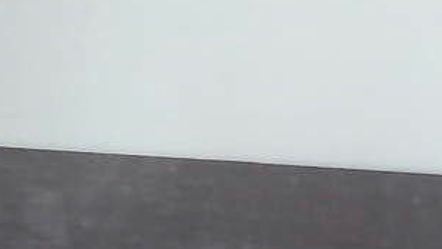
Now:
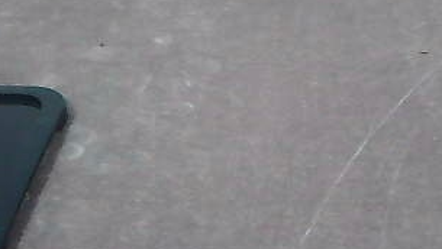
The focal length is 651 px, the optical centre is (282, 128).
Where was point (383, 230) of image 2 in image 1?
out of view
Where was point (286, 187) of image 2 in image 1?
out of view
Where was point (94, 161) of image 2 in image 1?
out of view
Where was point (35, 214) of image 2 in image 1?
out of view
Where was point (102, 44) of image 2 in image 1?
out of view
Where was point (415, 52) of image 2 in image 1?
out of view
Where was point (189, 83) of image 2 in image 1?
out of view
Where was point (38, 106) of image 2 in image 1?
out of view
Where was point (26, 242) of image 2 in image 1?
out of view
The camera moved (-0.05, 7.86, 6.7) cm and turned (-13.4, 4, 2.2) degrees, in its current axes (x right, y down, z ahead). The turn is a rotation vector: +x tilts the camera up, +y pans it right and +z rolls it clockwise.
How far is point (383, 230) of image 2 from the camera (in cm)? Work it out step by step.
In image 1: out of view, so can't triangulate
Depth ≈ 30.5 cm
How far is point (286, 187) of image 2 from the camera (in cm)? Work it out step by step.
In image 1: out of view, so can't triangulate
Depth ≈ 32.7 cm
